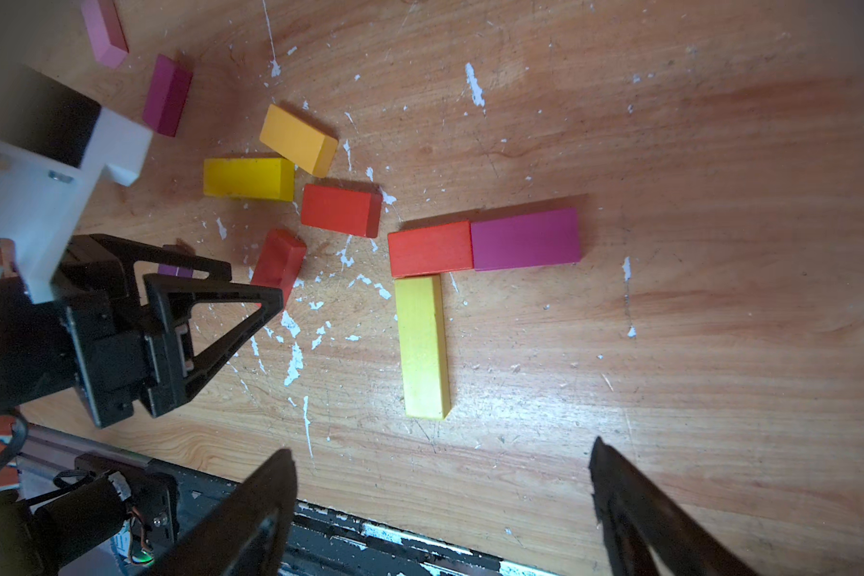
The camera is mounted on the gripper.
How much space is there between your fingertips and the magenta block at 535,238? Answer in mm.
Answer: 126 millimetres
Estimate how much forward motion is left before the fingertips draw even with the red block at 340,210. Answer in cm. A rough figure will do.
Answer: 17 centimetres
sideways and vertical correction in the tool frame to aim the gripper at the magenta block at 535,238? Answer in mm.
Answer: right: 50 millimetres, then up: 26 millimetres
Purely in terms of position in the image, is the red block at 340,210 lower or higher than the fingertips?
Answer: higher
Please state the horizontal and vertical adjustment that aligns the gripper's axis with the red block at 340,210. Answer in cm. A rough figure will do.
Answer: left: 8 centimetres, then up: 3 centimetres
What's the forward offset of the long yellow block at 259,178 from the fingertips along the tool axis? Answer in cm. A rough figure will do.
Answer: 20 centimetres
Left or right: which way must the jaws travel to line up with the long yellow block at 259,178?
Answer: left
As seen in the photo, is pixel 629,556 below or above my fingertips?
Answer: below
